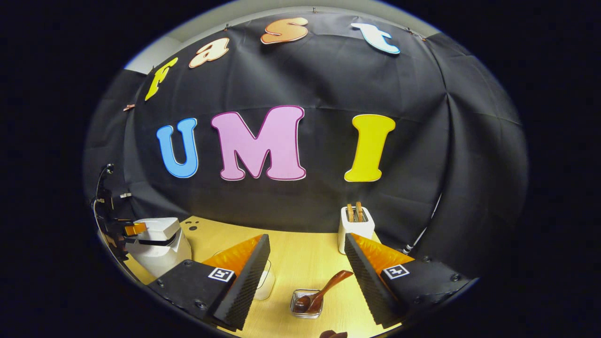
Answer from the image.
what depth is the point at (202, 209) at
approximately 67.7 cm
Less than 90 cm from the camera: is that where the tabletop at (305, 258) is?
yes
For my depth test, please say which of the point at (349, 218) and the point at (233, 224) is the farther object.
the point at (233, 224)
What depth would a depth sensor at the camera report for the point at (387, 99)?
approximately 42.0 cm
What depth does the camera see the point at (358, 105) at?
approximately 44.3 cm
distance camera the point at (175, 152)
approximately 51.9 cm
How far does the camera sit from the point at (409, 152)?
approximately 48.3 cm
